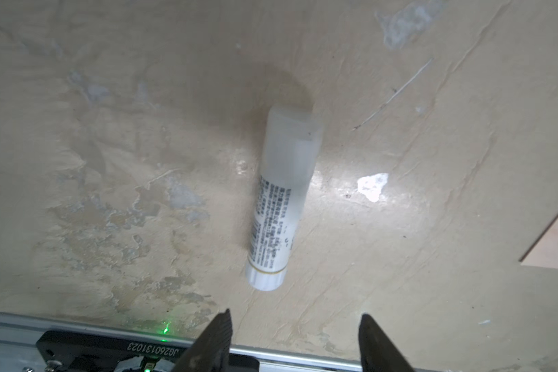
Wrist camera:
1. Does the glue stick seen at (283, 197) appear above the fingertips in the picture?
yes
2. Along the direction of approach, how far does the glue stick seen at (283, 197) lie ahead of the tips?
1.3 in
